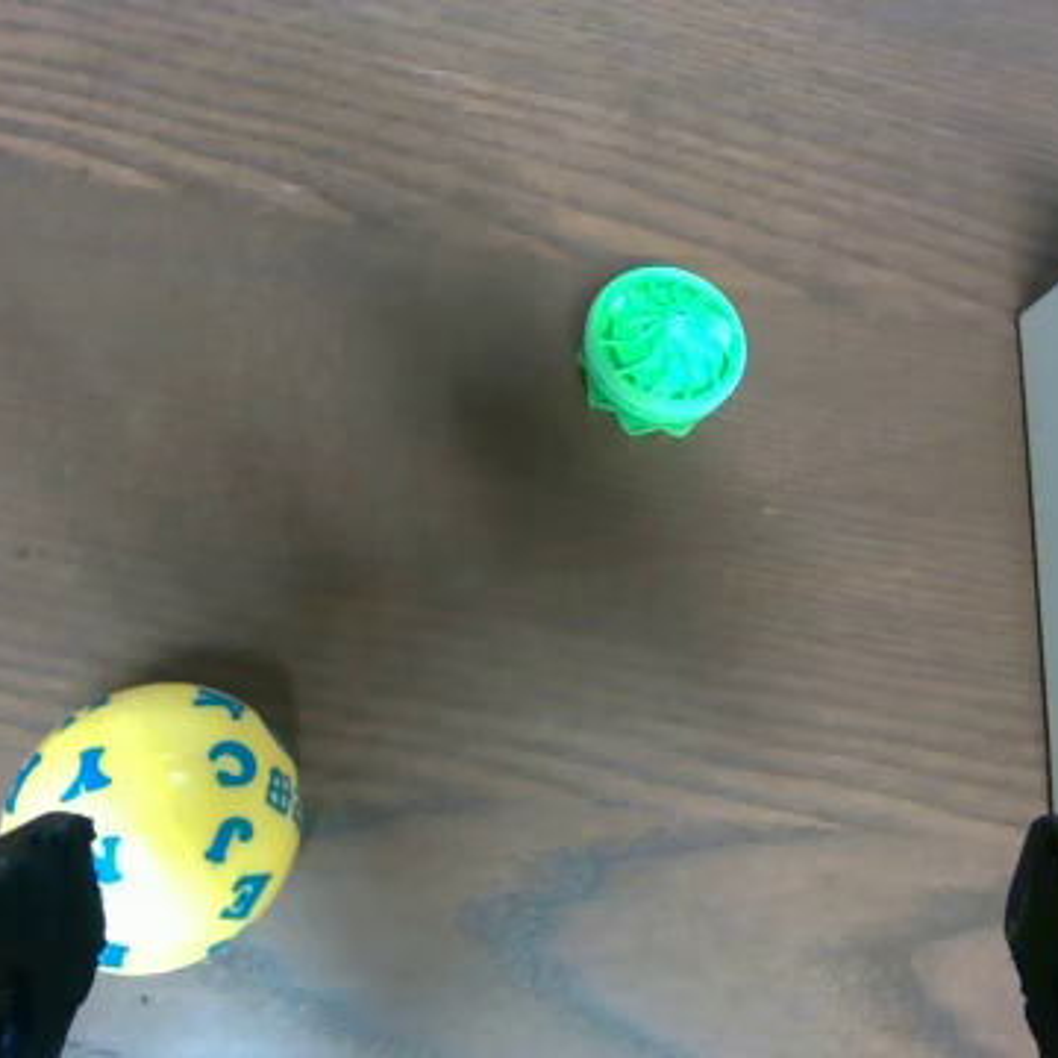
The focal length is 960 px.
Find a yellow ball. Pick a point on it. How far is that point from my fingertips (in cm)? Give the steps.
Where the fingertips would meet: at (531, 867), depth: about 9.5 cm
Yellow ball: at (166, 762), depth: about 20.5 cm
Forward = object depth - fingertip depth = 20.5 - 9.5 = 11.0 cm
Right of the fingertips: about -8.0 cm
Down from the fingertips: about 1.6 cm
Distance = sqrt(forward^2 + right^2 + down^2) = sqrt(11.0^2 + (-8.0)^2 + 1.6^2) = 13.7 cm
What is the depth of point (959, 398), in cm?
33.9
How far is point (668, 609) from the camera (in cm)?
29.8
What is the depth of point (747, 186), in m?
0.351
